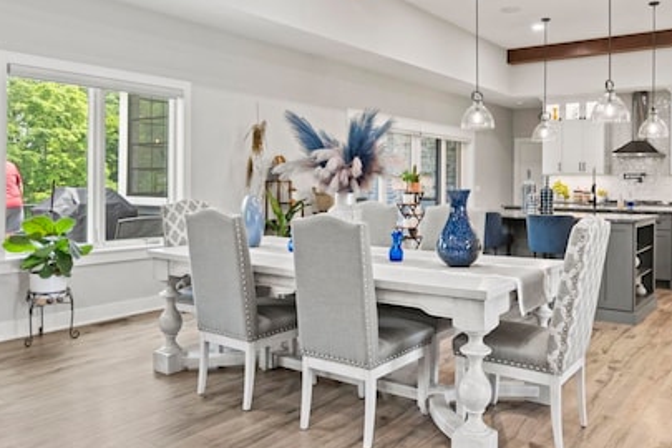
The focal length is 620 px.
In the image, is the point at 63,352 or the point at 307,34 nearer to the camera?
the point at 63,352

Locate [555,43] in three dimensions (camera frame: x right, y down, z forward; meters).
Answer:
(3.15, -2.59, 8.55)

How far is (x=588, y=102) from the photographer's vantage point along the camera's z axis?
9.14 meters

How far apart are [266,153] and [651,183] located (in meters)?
5.88

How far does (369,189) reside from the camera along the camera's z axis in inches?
134

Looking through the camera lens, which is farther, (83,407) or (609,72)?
(609,72)

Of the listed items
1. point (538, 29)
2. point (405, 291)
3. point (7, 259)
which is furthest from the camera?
point (538, 29)

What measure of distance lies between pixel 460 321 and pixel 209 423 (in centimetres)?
133

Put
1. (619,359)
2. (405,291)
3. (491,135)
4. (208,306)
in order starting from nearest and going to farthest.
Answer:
(405,291) < (208,306) < (619,359) < (491,135)

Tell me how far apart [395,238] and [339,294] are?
0.72 metres

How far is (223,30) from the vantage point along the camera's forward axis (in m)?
5.75

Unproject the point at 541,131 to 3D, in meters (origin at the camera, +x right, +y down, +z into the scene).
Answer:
(2.16, -0.96, 6.32)

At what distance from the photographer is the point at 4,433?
9.96ft

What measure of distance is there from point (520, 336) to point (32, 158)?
153 inches

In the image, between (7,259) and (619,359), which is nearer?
(619,359)

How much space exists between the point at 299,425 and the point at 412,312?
87cm

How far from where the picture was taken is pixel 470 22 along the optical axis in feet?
24.6

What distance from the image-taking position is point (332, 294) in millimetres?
2702

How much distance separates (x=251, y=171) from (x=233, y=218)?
319cm

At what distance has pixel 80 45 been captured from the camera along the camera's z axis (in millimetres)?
4873

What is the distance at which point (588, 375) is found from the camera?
11.8ft

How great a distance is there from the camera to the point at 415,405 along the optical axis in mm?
3196

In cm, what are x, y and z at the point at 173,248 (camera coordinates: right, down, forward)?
(-98, 14, 397)
